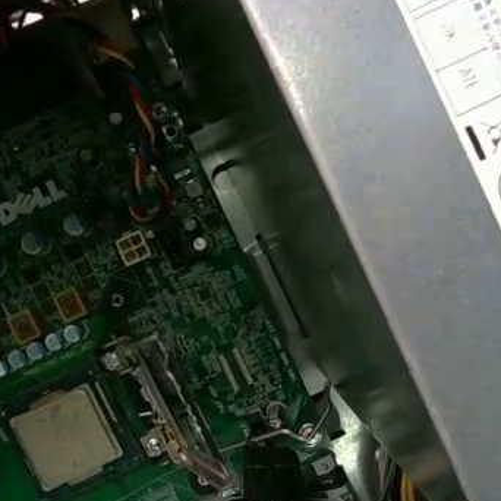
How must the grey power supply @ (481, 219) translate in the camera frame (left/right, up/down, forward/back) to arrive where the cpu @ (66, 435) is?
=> 95 mm left, 63 mm down, 136 mm forward.
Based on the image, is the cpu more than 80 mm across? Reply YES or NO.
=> NO.
